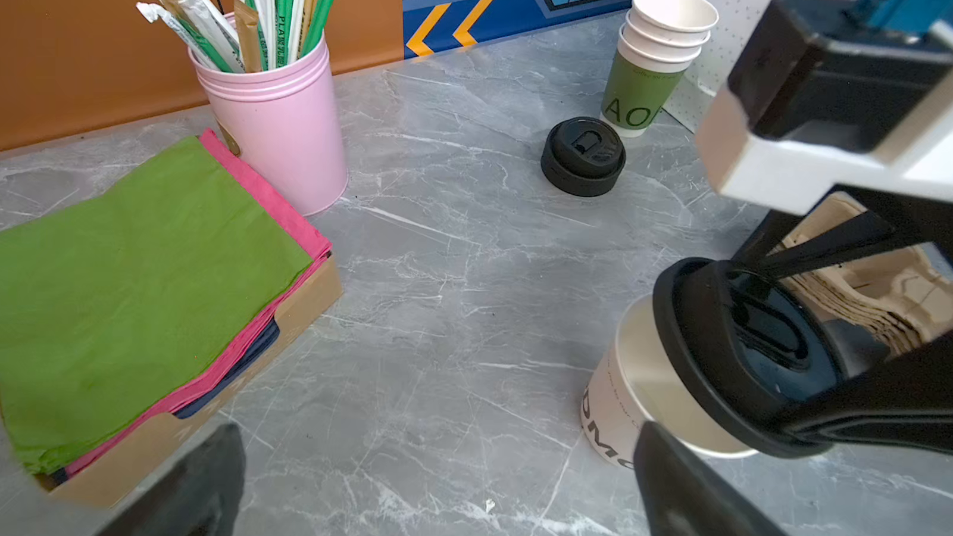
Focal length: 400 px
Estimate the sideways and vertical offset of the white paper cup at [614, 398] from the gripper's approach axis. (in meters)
0.108 metres right, then 0.115 metres down.

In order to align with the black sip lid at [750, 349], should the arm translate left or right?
Right.

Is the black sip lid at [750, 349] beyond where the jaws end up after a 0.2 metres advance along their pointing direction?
No.

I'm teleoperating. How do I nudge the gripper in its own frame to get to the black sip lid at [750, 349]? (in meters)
0.134 metres right, then 0.037 metres down, then 0.066 metres forward.

